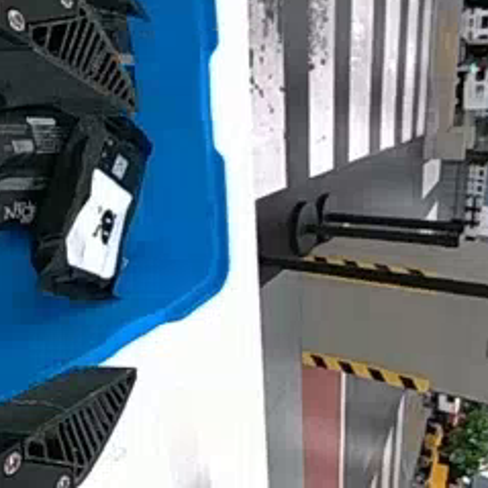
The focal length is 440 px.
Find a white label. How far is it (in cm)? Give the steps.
Position in the image: (94, 235)
Edge pixels: (85, 271), (118, 185)
Span in pixels = sqrt((118 - 85)^2 + (271 - 185)^2) = 92 px
Real span: about 6.6 cm
Distance = focal length * real span / span in pixels = 440 * 6.6 / 92 = 31.6 cm
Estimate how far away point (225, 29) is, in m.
0.476
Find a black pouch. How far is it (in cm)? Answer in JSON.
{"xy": [88, 203], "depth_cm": 29.2}
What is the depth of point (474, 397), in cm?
244.4
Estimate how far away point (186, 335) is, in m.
0.480
